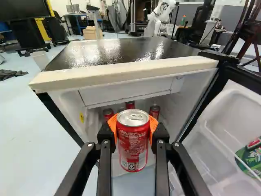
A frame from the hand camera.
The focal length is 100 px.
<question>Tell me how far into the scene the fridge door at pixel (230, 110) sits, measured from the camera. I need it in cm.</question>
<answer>26.2 cm</answer>
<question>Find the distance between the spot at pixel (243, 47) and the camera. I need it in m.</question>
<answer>1.254 m</answer>
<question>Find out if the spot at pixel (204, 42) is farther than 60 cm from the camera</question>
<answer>yes</answer>
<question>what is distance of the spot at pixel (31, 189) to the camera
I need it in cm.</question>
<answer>60.1 cm</answer>
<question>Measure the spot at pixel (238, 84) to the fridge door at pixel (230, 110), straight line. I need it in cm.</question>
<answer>7.2 cm</answer>
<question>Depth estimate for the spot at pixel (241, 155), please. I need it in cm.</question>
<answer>23.1 cm</answer>
